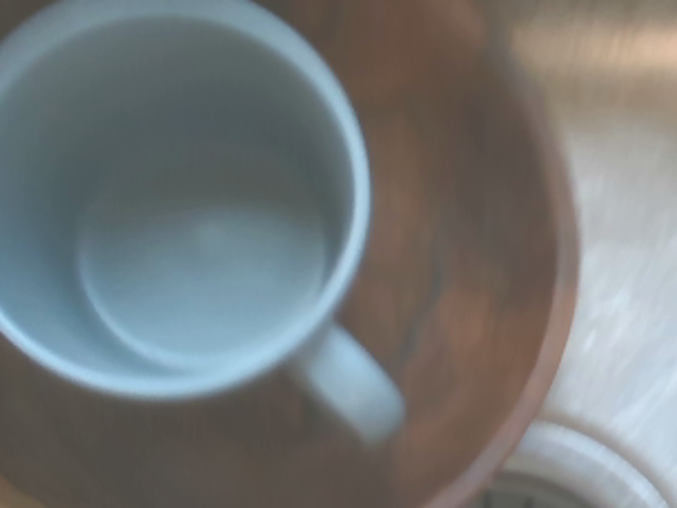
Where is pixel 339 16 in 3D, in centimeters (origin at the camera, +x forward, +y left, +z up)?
(34.9, 0.0, 6.1)

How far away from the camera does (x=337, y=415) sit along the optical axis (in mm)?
284

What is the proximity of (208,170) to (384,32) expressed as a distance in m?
0.059

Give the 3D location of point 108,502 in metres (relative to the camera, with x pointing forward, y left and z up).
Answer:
(0.332, 0.055, -0.060)

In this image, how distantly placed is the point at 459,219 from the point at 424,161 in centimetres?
1.8

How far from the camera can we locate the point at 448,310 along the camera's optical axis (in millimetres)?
349

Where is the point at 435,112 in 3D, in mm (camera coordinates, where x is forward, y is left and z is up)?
(353, -25, 37)

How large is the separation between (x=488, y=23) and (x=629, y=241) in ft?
0.245

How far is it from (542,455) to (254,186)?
10.7cm

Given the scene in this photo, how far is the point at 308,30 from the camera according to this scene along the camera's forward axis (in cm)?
35.1

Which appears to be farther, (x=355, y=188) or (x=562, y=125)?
(x=562, y=125)

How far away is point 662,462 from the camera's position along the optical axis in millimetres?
354

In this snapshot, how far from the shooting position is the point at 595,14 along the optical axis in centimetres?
37.0

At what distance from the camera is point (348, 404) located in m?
0.282

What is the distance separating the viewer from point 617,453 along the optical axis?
35.6 cm

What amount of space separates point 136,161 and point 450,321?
0.290 feet

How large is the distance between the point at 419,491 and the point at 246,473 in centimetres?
5.0

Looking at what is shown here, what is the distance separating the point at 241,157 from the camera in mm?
332

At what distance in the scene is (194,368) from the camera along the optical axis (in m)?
0.316
